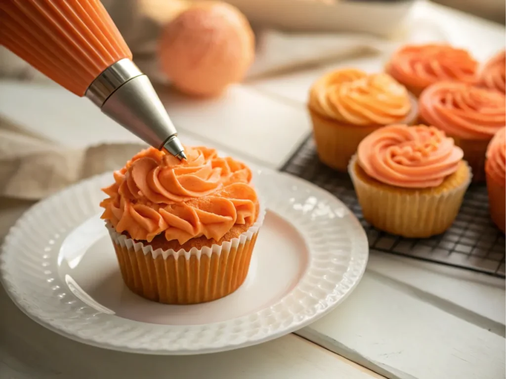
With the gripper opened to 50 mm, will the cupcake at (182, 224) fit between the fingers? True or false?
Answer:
False.
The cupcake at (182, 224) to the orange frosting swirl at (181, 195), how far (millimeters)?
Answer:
14
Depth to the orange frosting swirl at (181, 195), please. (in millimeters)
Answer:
419
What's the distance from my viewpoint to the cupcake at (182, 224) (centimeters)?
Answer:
41.3
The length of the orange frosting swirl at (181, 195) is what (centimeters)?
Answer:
6.9
